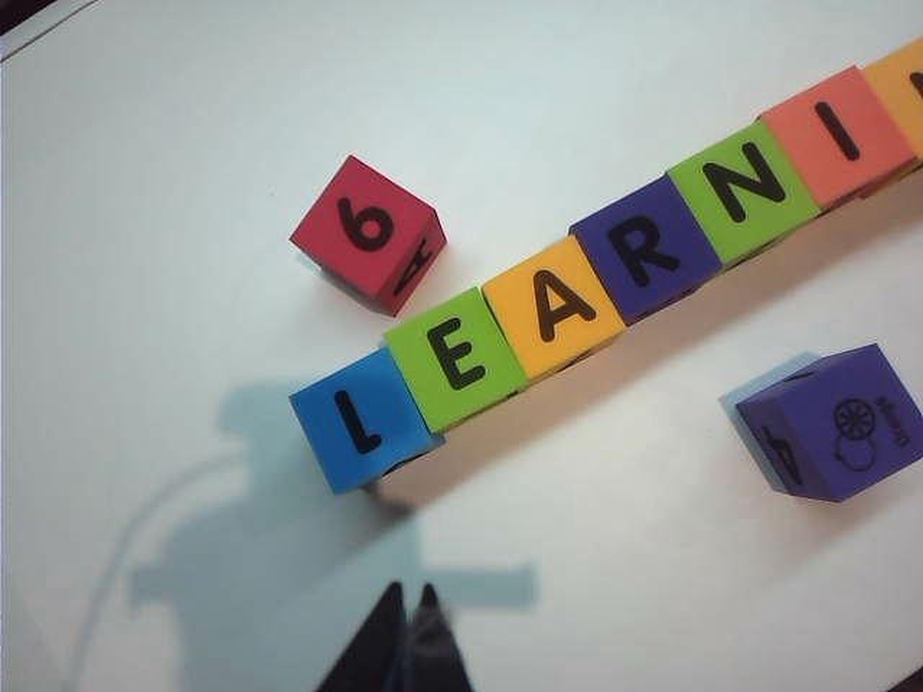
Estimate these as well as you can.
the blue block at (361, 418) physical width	2.0 in
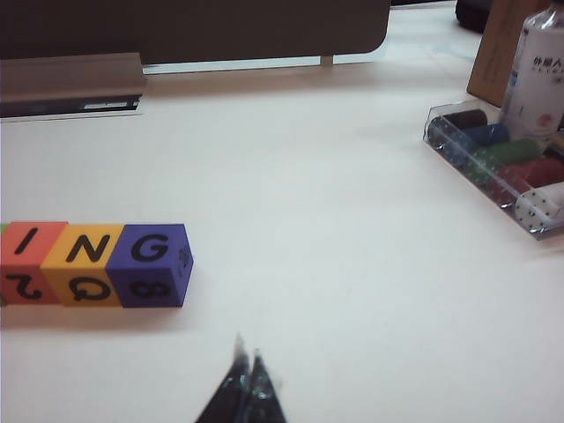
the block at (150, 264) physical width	3.0 in
